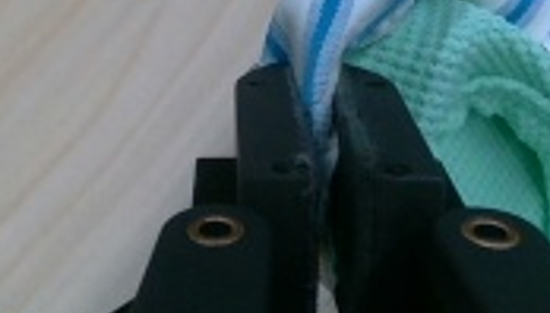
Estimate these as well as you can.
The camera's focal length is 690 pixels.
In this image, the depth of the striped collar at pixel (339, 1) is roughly 0.096 metres.
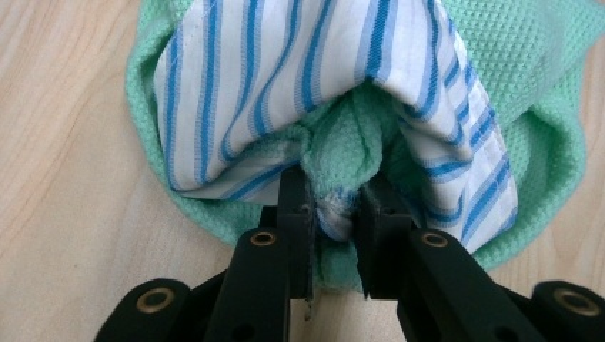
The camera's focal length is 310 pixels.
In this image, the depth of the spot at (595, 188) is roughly 0.121 metres.
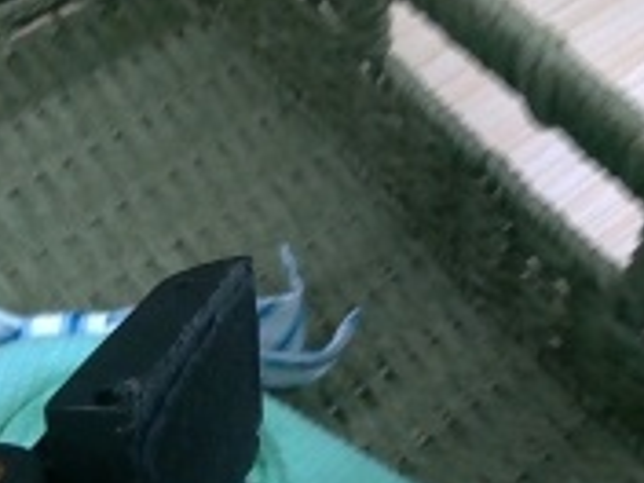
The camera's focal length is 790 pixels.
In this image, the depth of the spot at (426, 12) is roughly 0.157 metres.
